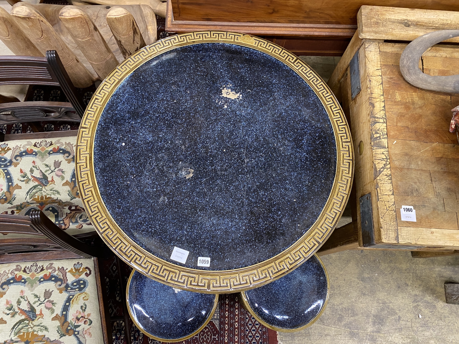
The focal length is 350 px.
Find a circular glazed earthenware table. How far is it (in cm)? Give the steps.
Pixel: (213, 162)
Endpoints: (78, 151), (351, 171)
Apparent size = √((351 - 78)² + (171 - 151)²) = 274 px
Real size ≈ 79.0 cm
Distance from the camera = focal length × real size / apparent size = 350 × 79.0 / 274 = 100.9 cm
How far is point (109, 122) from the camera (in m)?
1.026
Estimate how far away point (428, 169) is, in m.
0.999
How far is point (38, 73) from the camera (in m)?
1.055
